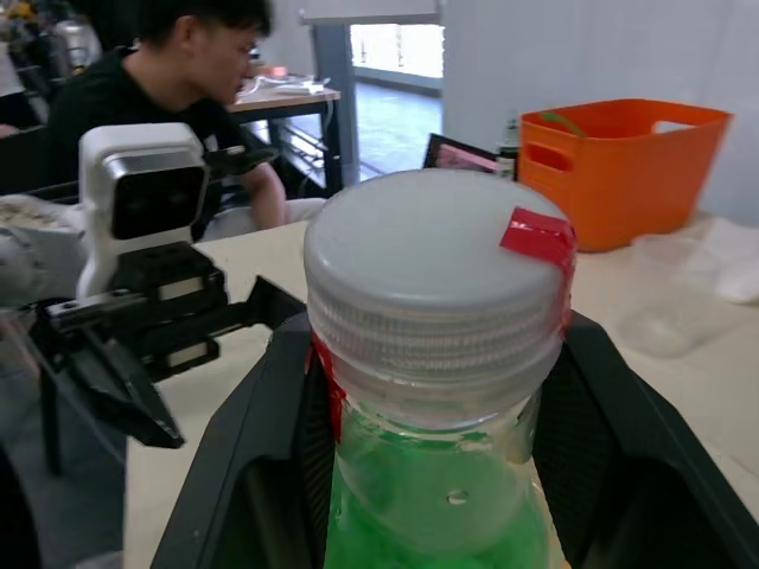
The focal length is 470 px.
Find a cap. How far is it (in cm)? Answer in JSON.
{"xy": [433, 298], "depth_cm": 5.6}
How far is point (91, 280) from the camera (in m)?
0.215
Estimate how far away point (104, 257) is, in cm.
21.2
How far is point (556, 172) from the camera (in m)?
0.575
